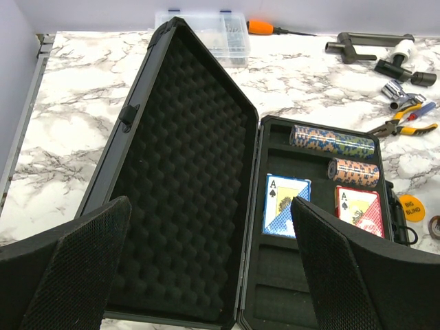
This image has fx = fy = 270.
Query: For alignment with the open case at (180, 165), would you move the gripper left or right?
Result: left
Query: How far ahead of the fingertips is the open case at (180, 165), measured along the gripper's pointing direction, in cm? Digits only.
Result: 13.0
